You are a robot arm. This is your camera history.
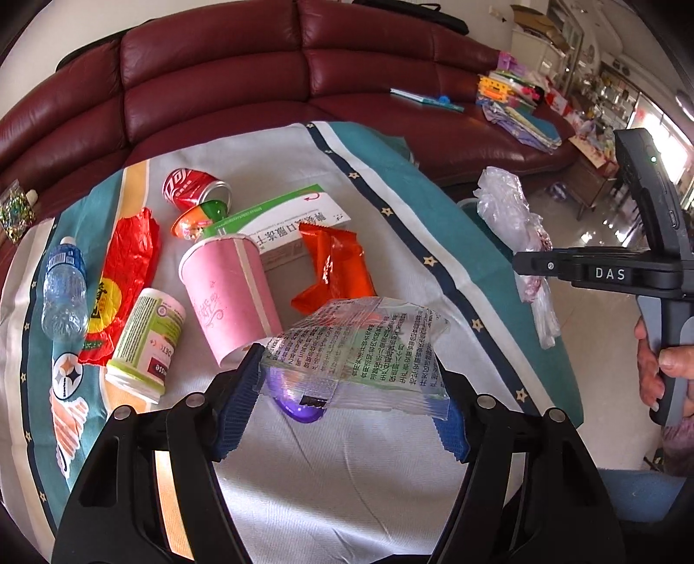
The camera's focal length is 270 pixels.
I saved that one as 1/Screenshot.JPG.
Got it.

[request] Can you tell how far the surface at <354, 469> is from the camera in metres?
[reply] It's about 0.168 m away.
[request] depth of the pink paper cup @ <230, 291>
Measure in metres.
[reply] About 0.169 m from the camera.
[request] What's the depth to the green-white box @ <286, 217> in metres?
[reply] The green-white box @ <286, 217> sits about 0.269 m away.
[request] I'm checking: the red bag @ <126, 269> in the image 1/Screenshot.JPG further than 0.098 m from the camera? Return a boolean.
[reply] true
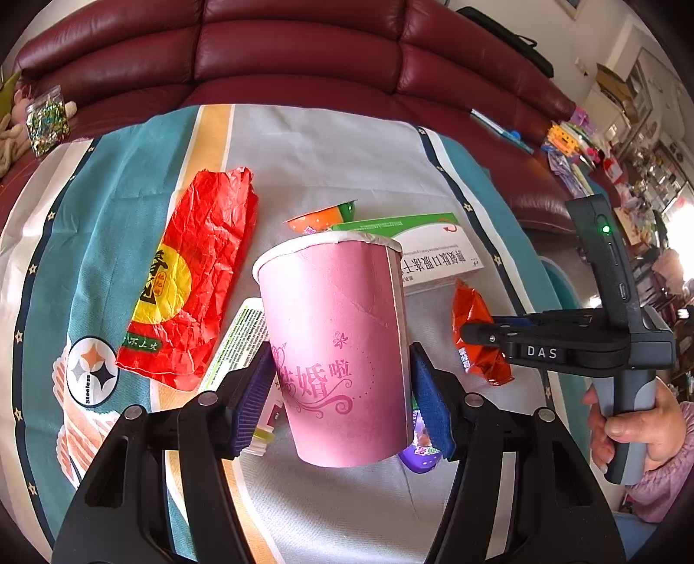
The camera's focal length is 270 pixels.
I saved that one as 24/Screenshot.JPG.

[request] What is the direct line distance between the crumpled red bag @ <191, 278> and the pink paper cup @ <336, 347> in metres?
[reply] They're about 0.163 m apart.
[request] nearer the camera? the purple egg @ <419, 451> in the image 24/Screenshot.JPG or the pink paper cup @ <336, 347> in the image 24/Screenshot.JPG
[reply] The nearer one is the pink paper cup.
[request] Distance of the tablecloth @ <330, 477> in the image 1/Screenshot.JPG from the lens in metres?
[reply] 0.162 m.
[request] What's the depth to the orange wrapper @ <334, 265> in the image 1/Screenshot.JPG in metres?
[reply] Somewhere near 0.242 m.
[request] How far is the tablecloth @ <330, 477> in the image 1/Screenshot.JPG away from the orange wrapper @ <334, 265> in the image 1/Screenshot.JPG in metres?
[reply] Straight line: 0.181 m.
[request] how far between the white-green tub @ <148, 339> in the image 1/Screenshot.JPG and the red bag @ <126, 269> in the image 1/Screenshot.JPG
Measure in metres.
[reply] About 0.145 m apart.
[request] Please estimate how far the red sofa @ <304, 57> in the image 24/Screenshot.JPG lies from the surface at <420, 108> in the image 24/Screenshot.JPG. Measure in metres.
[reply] Around 0.429 m.
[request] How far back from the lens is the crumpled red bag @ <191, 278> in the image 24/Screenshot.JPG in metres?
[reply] I'd say 0.196 m.
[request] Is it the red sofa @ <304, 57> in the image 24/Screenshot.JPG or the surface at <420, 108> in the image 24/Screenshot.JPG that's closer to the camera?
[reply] That would be the red sofa @ <304, 57> in the image 24/Screenshot.JPG.
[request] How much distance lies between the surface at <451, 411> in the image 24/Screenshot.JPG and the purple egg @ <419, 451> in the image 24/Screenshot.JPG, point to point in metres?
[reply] They're about 0.122 m apart.
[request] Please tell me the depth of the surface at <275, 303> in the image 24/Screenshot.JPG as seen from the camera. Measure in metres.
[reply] It's about 0.097 m away.
